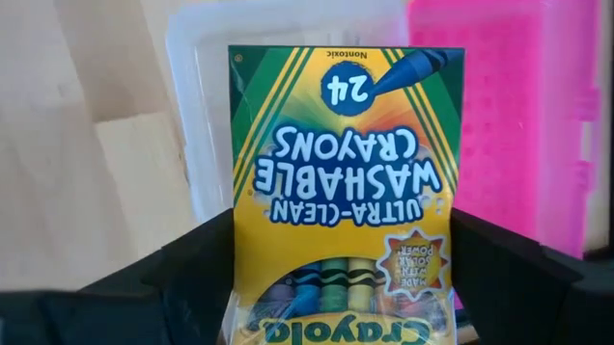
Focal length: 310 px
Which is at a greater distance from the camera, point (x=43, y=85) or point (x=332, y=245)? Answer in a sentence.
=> Seen from the camera, of point (x=43, y=85) and point (x=332, y=245) the further one is point (x=43, y=85).
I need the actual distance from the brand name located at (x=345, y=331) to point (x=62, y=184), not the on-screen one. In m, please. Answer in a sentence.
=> A string stretched from the brand name located at (x=345, y=331) to point (x=62, y=184) would measure 0.20 meters.
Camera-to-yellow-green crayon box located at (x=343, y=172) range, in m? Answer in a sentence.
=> From the viewpoint of this photo, the yellow-green crayon box located at (x=343, y=172) is 0.09 meters away.
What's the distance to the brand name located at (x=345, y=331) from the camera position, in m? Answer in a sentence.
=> The estimated depth of the brand name located at (x=345, y=331) from the camera is 0.09 meters.
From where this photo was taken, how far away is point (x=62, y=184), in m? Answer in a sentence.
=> From where the picture was taken, point (x=62, y=184) is about 0.19 meters away.
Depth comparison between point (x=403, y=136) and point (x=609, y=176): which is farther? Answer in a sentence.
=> As for point (x=403, y=136) and point (x=609, y=176), the farther away is point (x=609, y=176).
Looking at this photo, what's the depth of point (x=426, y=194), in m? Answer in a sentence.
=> In camera coordinates, point (x=426, y=194) has a depth of 0.09 meters.
